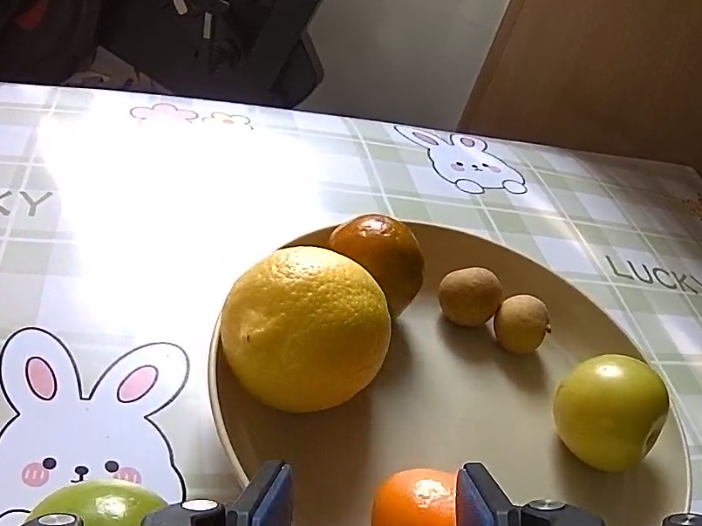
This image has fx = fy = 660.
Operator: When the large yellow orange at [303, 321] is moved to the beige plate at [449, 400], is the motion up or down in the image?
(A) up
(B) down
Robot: B
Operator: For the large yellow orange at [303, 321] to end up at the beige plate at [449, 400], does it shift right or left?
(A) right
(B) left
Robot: A
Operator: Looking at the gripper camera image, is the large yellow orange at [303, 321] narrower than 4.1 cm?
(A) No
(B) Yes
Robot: A
